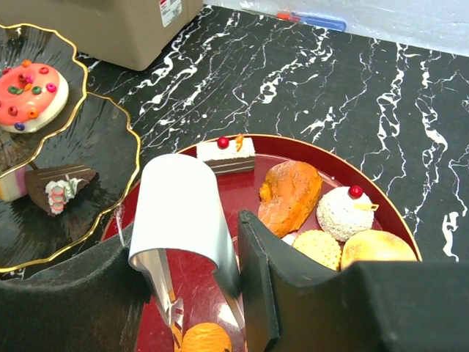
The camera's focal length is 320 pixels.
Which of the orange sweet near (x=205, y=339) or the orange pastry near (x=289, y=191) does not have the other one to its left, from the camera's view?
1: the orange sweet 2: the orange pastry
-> 1
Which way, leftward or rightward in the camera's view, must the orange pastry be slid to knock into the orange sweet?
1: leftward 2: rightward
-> 1
